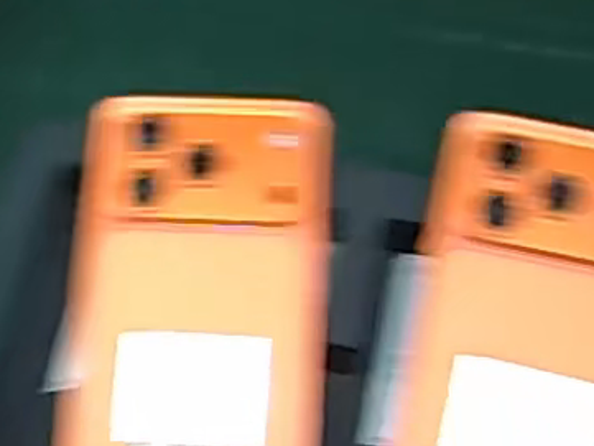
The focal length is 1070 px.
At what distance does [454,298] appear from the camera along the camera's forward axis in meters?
0.347

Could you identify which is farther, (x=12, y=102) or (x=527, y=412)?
(x=12, y=102)

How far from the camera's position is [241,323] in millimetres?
343

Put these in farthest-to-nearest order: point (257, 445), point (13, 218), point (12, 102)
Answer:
point (12, 102) → point (13, 218) → point (257, 445)

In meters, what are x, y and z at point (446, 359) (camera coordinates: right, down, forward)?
(0.047, 0.043, 0.339)

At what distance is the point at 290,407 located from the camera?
0.332m

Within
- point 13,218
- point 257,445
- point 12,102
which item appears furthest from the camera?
point 12,102

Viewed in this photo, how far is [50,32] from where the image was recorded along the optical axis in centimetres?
45.9

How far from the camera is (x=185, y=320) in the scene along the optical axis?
344 millimetres

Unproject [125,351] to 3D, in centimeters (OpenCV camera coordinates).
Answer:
(-5.5, 4.1, 33.5)

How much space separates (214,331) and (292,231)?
42 millimetres

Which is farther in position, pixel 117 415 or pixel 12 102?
pixel 12 102

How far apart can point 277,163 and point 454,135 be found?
6.0 centimetres

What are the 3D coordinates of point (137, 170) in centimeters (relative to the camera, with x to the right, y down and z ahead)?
(-5.4, -1.8, 35.9)

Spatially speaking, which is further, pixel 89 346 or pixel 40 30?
pixel 40 30

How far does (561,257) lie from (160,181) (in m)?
0.134

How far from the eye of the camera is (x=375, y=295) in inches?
14.42

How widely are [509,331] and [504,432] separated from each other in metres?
0.032

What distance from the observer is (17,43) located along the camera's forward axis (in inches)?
17.64

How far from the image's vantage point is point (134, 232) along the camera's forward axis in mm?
353

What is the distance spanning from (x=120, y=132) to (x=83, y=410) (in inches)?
3.77

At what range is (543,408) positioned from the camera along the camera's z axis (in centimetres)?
33.2

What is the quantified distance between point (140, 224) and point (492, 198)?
0.382ft
